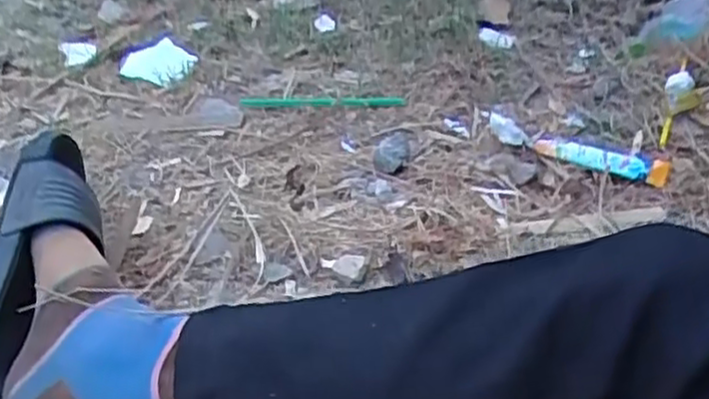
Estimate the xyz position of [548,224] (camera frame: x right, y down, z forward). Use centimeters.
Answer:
(19.0, 2.5, 70.1)

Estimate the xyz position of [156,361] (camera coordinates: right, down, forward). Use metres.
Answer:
(-0.144, 0.118, 0.518)

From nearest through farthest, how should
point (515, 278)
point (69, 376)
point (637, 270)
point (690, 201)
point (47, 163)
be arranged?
point (637, 270)
point (515, 278)
point (69, 376)
point (47, 163)
point (690, 201)

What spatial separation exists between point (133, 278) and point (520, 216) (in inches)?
15.11

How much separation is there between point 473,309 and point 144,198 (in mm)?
454

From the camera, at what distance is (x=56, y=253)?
22.80 inches

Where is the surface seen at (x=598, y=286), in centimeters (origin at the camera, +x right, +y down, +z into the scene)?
(14.3, 5.1, 41.9)

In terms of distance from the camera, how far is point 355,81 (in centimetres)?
95.4

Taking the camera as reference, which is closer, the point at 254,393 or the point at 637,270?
the point at 637,270

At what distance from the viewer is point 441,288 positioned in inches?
18.31

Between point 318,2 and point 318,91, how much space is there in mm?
325

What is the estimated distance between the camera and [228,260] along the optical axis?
674 millimetres

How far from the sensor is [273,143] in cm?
84.7

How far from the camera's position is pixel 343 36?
3.569 feet

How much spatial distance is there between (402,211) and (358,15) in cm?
52.0

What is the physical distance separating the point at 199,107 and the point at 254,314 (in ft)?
1.635

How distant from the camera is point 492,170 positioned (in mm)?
773

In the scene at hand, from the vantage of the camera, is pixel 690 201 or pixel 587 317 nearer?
pixel 587 317

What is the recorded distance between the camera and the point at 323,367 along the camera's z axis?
459mm

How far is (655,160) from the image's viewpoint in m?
0.753

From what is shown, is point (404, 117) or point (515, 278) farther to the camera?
point (404, 117)

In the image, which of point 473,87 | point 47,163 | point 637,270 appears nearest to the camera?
point 637,270

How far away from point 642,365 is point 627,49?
0.673 m
